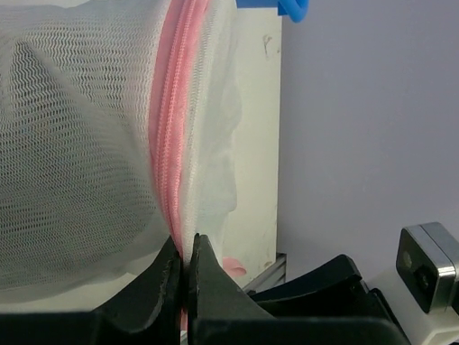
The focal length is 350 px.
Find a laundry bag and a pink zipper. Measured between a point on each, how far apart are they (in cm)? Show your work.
Laundry bag: at (77, 125), depth ≈ 11.7 cm
Pink zipper: at (185, 16), depth ≈ 10.5 cm
Difference across the image ≈ 4.8 cm
Depth difference = 11.7 - 10.5 = 1.2 cm
Distance = sqrt(difference across the image^2 + depth difference^2) = sqrt(4.8^2 + 1.2^2) = 4.9 cm
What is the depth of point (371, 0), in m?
0.693
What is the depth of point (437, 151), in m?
0.661
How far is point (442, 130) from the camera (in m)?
0.656
